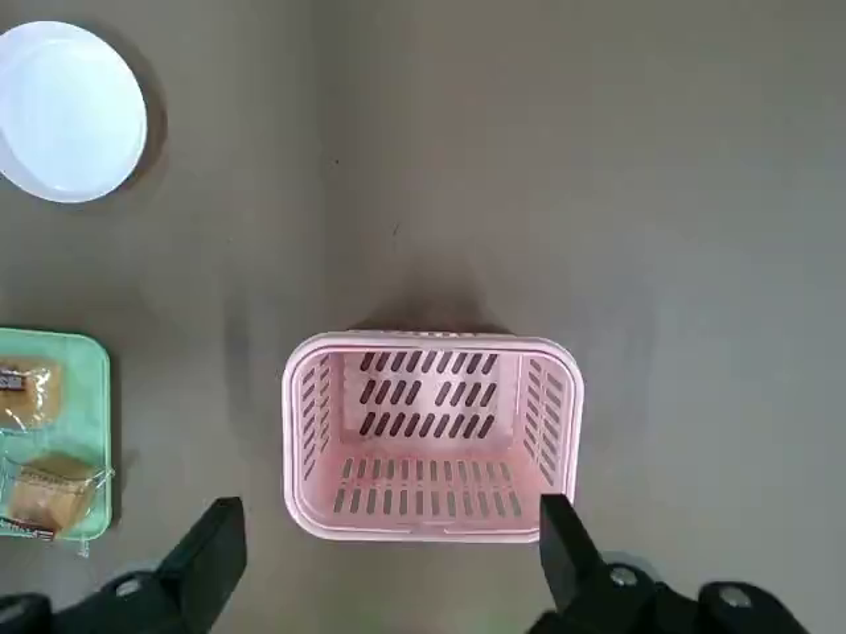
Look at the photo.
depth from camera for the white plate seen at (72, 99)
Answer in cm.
I'd say 55.4 cm.

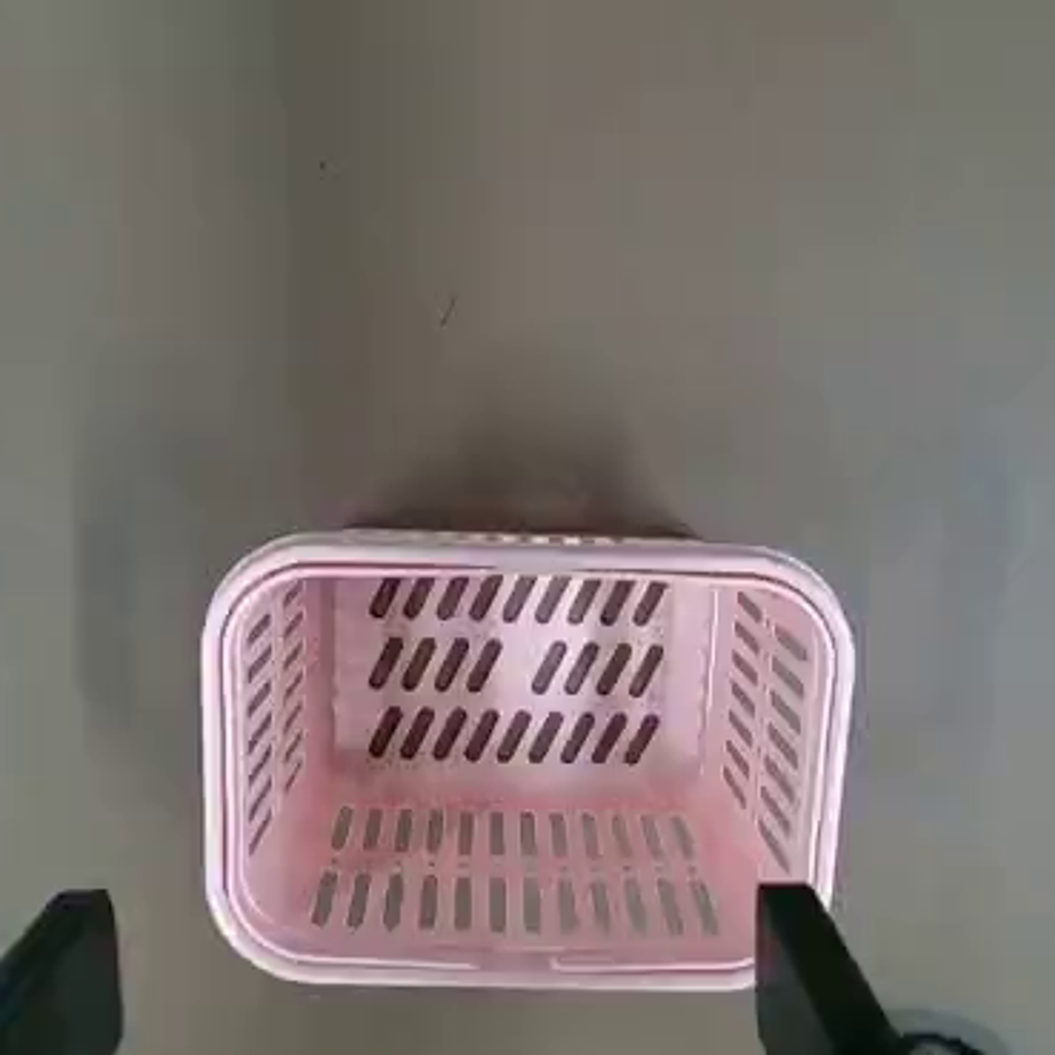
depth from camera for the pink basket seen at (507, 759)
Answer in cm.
I'd say 63.2 cm.

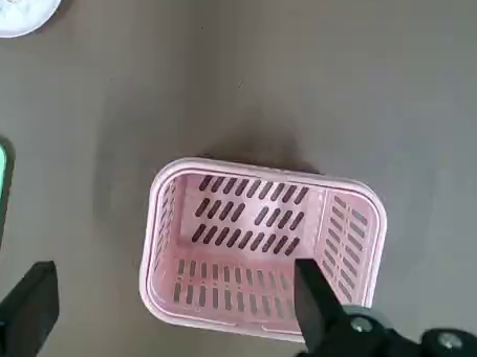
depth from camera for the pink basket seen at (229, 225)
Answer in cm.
I'd say 62.4 cm.

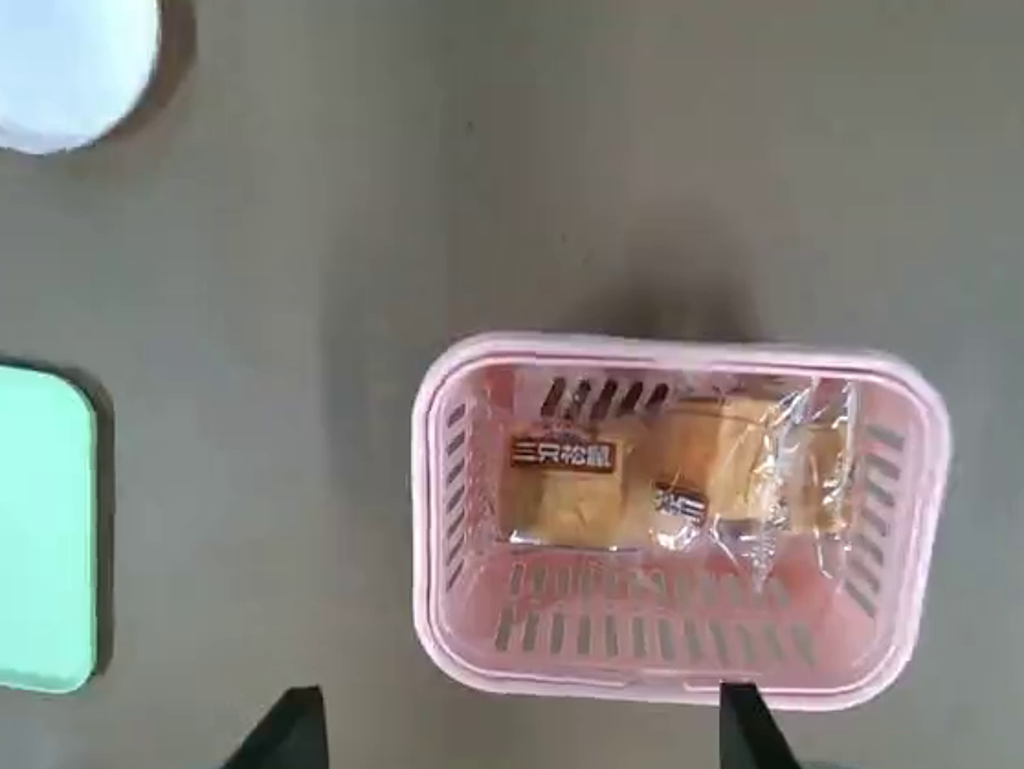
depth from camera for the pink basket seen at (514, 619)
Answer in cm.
I'd say 45.5 cm.

